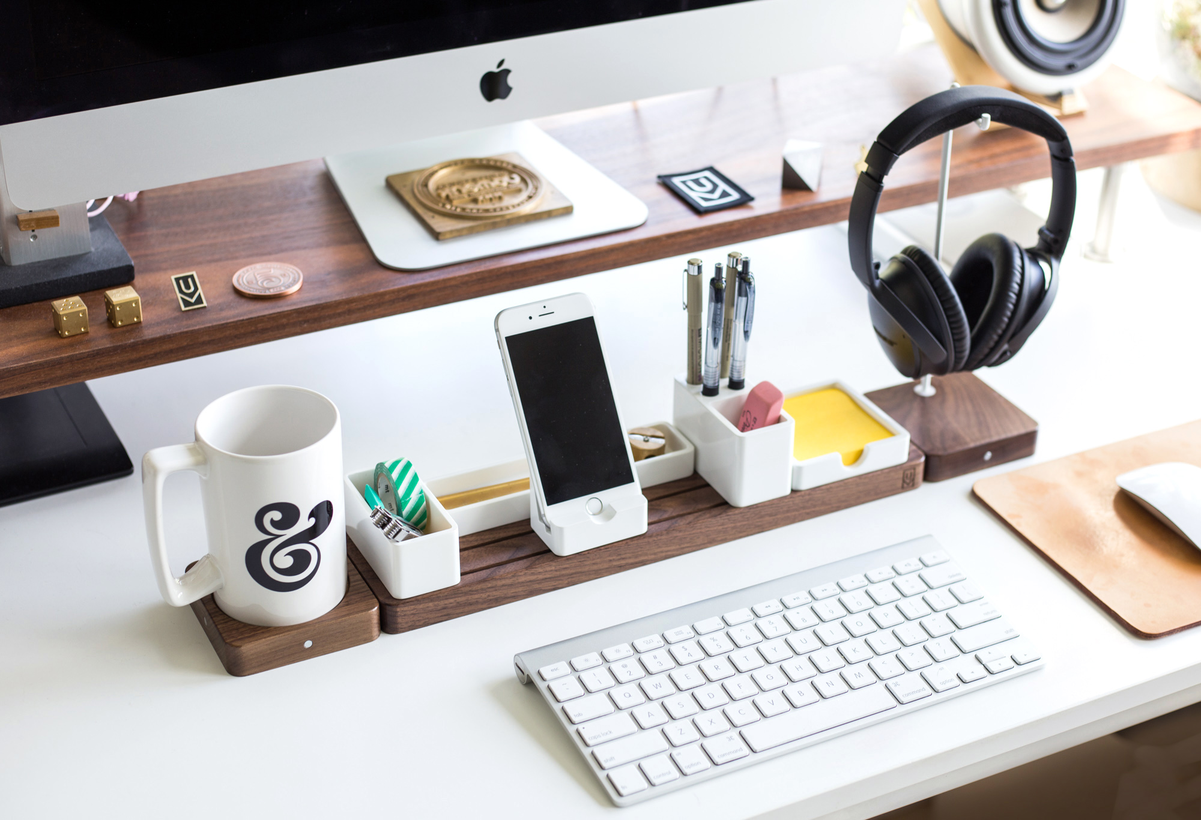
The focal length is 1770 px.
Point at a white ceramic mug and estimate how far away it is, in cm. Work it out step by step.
Pixel: (259, 505)
Edge pixels: (257, 623), (264, 385)
Span in pixels = √((264 − 257)² + (623 − 385)²) = 238 px
Actual span ≈ 12.9 cm
Distance from the camera = focal length × actual span ÷ span in pixels = 1770 × 12.9 ÷ 238 = 95.9 cm
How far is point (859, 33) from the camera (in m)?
1.22
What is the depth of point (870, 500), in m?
1.10
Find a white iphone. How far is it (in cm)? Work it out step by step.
Pixel: (570, 425)
Edge pixels: (541, 300), (597, 545)
Span in pixels = √((597 − 541)² + (545 − 300)²) = 251 px
Actual span ≈ 14.5 cm
Distance from the camera = focal length × actual span ÷ span in pixels = 1770 × 14.5 ÷ 251 = 102.3 cm
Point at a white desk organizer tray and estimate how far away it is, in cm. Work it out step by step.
Pixel: (521, 469)
Edge pixels: (435, 493), (694, 452)
Span in pixels = √((694 − 435)² + (493 − 452)²) = 262 px
Actual span ≈ 15.8 cm
Distance from the camera = focal length × actual span ÷ span in pixels = 1770 × 15.8 ÷ 262 = 106.7 cm
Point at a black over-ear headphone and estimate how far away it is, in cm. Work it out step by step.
Pixel: (987, 263)
Edge pixels: (941, 373), (985, 85)
Span in pixels = √((985 − 941)² + (373 − 85)²) = 291 px
Actual span ≈ 17.9 cm
Distance from the camera = focal length × actual span ÷ span in pixels = 1770 × 17.9 ÷ 291 = 108.9 cm
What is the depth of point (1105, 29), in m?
1.30
